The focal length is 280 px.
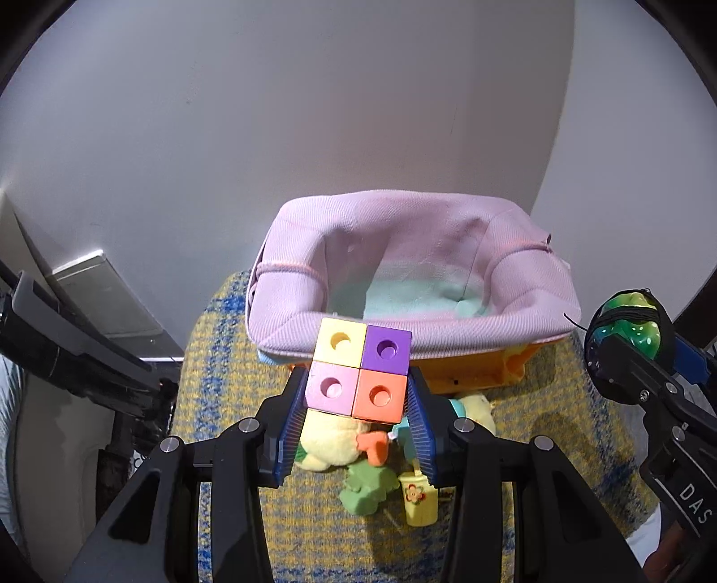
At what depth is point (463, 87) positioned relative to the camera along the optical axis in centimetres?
30.5

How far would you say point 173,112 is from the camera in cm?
25.1

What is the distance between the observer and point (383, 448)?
22.6cm

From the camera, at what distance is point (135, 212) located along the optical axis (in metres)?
0.358

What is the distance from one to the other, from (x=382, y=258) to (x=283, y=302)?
0.550ft

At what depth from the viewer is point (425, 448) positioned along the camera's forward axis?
76 mm

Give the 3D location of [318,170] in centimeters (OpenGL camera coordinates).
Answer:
(-5.6, 20.6, -39.8)

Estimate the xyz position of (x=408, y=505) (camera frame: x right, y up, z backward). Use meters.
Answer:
(0.052, -0.196, -0.210)

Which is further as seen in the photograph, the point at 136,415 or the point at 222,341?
the point at 136,415

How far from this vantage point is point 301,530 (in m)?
0.205

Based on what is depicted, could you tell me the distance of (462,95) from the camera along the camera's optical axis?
0.316m

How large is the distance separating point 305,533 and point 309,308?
23.0 centimetres

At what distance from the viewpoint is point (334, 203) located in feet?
0.971

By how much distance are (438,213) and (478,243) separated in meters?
0.062

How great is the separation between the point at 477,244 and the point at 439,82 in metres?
0.259

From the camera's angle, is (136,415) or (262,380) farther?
(136,415)

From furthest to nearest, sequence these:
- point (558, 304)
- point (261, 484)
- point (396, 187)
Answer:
1. point (396, 187)
2. point (558, 304)
3. point (261, 484)
